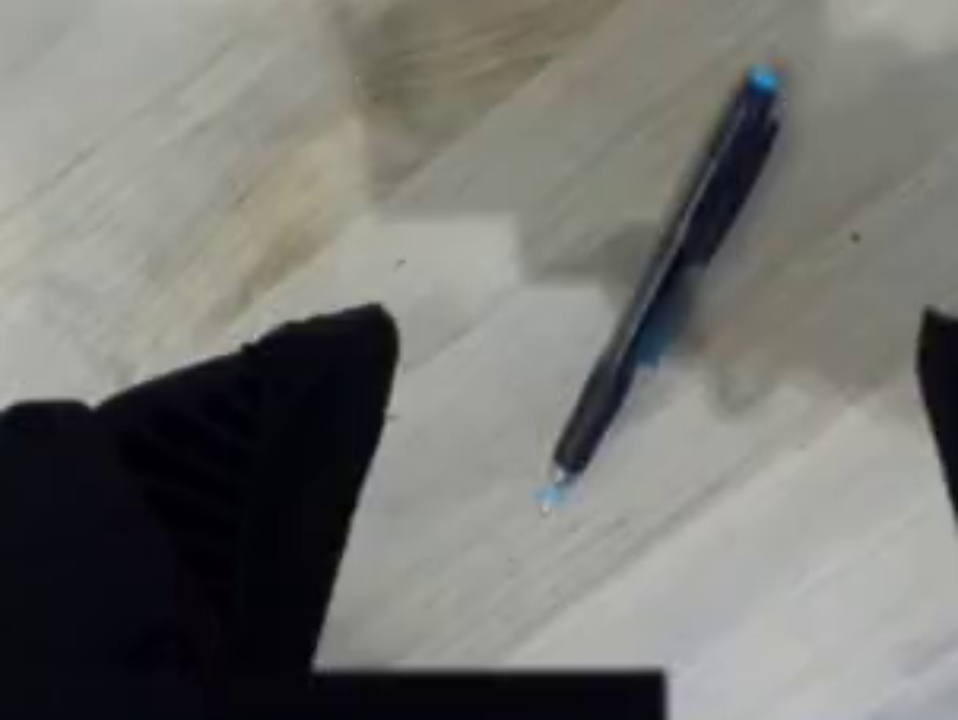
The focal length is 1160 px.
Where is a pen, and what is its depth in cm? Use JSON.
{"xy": [664, 293], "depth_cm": 33.7}
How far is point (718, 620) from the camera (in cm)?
37.2
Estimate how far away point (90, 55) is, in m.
0.323
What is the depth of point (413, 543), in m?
0.362
